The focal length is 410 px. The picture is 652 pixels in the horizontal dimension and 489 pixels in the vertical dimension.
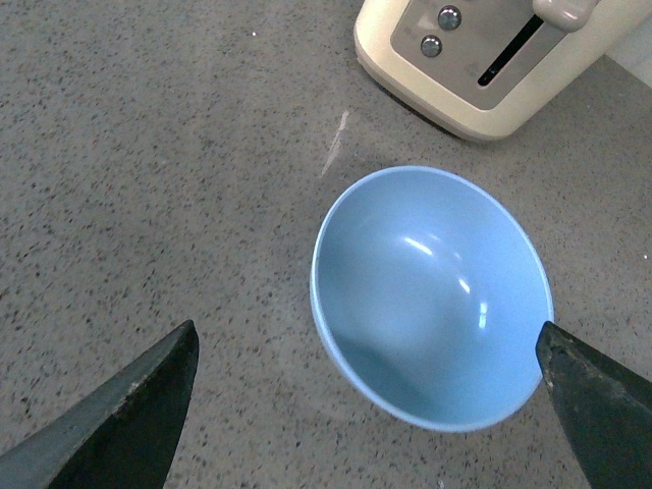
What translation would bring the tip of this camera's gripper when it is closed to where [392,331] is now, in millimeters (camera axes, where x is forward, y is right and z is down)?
(139, 31, 26)

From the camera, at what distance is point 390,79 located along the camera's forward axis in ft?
0.95

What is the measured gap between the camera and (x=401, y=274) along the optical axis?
0.826 ft

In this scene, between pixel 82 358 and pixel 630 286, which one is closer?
pixel 82 358

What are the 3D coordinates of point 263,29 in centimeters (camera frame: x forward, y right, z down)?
(30.5, -4.7, -16.8)

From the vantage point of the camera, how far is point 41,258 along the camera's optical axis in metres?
0.20

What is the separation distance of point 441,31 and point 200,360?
235 millimetres

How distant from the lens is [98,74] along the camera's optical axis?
0.25 m

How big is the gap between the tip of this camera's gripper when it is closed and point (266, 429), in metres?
0.13

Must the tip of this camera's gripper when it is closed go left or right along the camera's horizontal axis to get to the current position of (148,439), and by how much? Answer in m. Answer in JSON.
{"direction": "left", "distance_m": 0.043}

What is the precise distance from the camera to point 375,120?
0.30m

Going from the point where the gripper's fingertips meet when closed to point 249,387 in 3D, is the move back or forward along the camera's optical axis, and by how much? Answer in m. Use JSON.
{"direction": "forward", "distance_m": 0.104}

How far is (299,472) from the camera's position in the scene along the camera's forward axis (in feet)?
0.65

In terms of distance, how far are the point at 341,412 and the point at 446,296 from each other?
0.311 feet

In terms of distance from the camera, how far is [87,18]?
0.864 ft

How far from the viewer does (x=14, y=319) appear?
0.19 meters

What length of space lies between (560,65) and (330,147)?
146 millimetres

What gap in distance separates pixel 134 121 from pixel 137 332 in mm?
129

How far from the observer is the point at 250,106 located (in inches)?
10.80

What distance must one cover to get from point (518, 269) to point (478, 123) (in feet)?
0.37

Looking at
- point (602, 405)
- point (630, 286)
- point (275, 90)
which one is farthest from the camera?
point (630, 286)

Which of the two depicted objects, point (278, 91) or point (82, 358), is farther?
point (278, 91)

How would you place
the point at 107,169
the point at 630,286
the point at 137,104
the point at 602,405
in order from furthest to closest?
the point at 630,286 → the point at 137,104 → the point at 107,169 → the point at 602,405

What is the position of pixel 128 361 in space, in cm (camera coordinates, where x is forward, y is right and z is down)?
(19.5, -9.5, 5.3)

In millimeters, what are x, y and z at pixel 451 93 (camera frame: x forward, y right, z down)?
(273, 85, -106)

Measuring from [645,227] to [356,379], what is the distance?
0.33 m

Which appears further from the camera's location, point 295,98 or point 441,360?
point 295,98
